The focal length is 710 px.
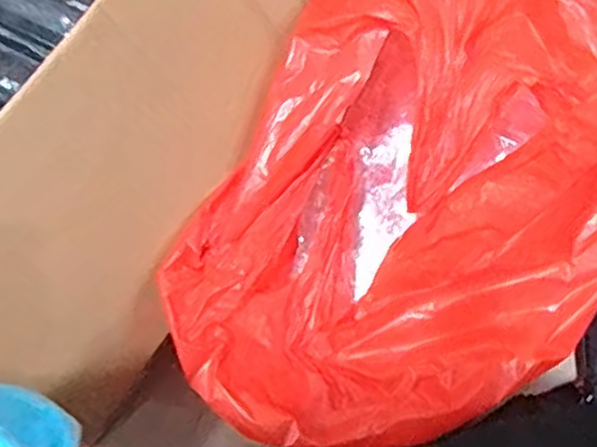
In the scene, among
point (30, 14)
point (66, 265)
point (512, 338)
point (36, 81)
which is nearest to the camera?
point (36, 81)

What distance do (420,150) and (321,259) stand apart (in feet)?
0.488

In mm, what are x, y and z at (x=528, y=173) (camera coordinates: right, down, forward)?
(198, -43, 592)

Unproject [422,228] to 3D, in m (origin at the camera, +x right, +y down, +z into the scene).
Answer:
(0.113, 0.005, 0.645)

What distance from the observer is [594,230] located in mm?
618

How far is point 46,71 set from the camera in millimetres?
498

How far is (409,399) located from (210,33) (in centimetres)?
34.7

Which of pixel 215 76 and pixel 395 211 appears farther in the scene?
pixel 395 211

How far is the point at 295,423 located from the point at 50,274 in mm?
221

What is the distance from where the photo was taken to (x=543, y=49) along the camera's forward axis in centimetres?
62.7

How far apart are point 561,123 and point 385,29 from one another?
174 mm

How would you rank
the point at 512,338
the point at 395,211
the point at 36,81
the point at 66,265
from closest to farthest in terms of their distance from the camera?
the point at 36,81 → the point at 66,265 → the point at 512,338 → the point at 395,211

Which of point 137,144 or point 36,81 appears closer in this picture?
point 36,81

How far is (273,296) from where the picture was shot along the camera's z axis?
68.8 cm

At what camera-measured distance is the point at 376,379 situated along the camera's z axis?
0.639m

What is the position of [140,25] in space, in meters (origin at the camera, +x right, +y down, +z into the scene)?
(-0.112, -0.144, 0.534)

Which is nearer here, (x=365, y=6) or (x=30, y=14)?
(x=365, y=6)

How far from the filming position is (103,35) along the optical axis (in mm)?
516

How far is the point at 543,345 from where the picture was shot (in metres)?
0.618

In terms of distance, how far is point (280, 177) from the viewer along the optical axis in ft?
2.105

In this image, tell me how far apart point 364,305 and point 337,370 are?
0.299 ft

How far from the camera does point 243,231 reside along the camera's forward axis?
0.643 m

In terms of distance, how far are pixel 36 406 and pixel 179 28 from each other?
0.988 feet
